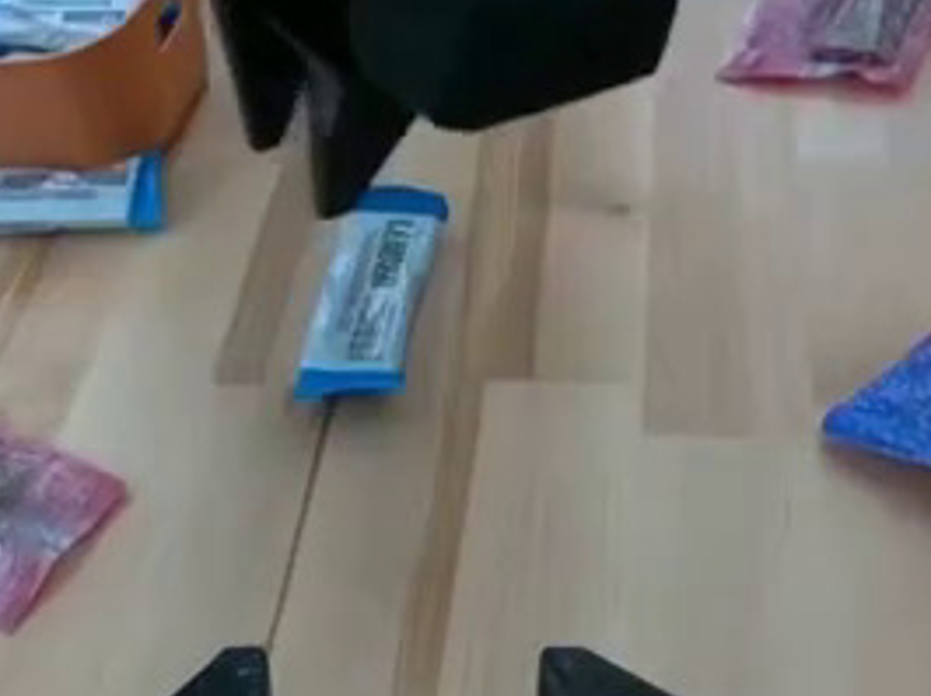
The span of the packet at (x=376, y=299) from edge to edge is 3.1 cm.
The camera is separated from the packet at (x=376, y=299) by 34.2 cm.
